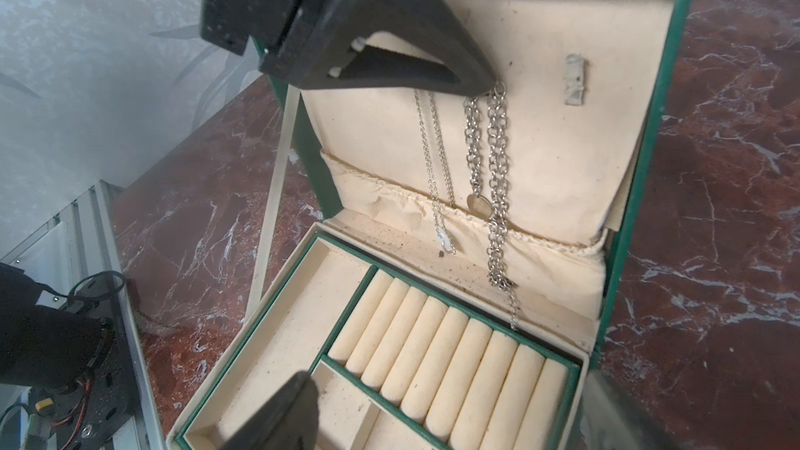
The box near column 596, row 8 — depth? A rough figure will do.

12 centimetres

Distance and direction, both horizontal and vertical, from the gripper's aim to the box? A rough figure will do.

right 5 centimetres, up 9 centimetres

